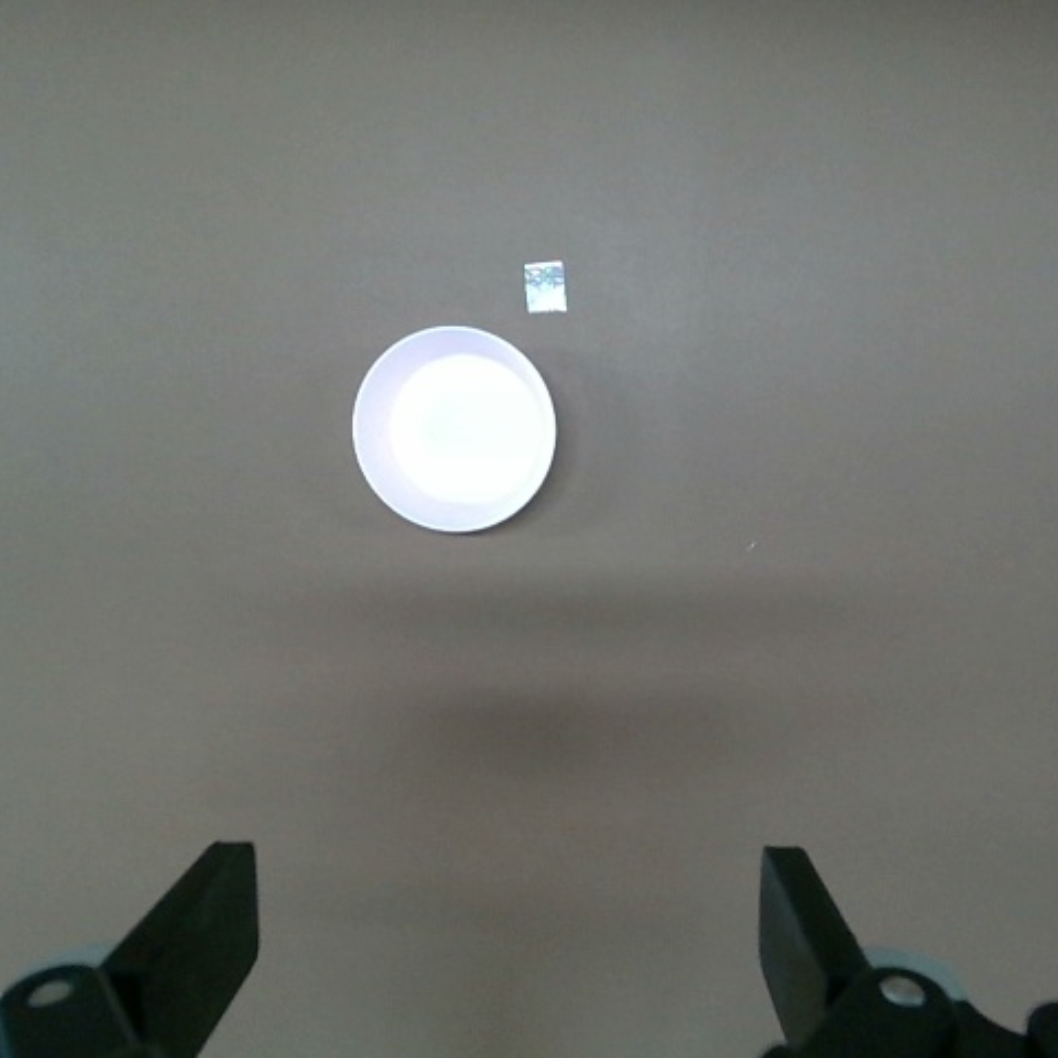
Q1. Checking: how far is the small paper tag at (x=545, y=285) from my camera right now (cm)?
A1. approximately 52.8 cm

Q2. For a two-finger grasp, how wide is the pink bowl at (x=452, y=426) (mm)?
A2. approximately 124 mm

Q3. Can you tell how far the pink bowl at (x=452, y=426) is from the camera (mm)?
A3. approximately 542 mm

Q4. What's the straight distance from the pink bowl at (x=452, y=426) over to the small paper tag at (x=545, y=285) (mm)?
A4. approximately 105 mm

